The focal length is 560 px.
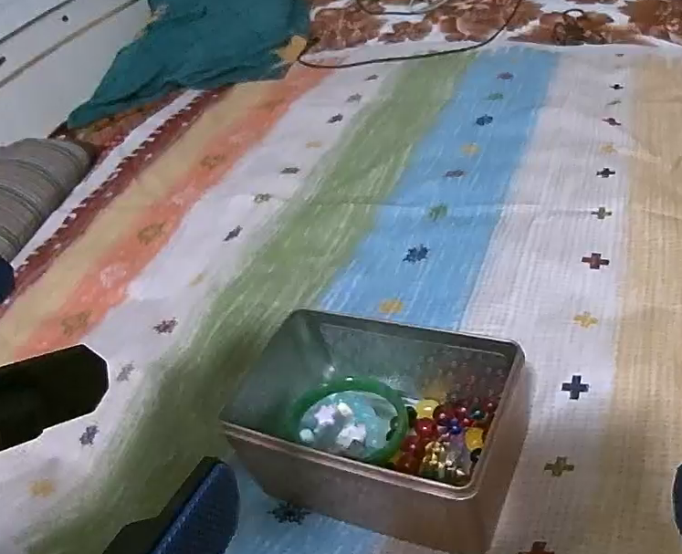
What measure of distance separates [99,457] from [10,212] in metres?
0.513

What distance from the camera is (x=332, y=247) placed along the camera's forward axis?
483 mm

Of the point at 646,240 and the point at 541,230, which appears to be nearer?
the point at 646,240

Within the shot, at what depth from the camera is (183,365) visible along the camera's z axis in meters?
0.412

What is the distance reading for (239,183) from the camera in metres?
0.612

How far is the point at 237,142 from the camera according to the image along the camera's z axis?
27.79 inches

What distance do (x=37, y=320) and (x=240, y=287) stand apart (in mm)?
254

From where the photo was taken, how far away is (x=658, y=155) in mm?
457

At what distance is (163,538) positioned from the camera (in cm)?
8.5

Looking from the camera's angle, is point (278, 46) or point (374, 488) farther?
point (278, 46)

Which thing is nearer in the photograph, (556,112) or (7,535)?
(7,535)

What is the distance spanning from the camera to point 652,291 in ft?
1.115

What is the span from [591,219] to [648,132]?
0.168 meters

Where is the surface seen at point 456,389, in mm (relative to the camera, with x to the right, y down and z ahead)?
(65, 64, 311)

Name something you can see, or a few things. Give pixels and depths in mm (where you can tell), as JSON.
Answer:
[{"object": "teal cloth", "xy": [212, 11], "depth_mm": 962}, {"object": "green bangle", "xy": [346, 419]}, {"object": "rectangular metal tin", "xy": [376, 504], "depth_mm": 251}]

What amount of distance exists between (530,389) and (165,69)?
0.900 m

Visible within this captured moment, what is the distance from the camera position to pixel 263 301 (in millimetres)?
447

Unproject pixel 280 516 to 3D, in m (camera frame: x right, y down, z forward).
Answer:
(-0.038, 0.132, 0.296)
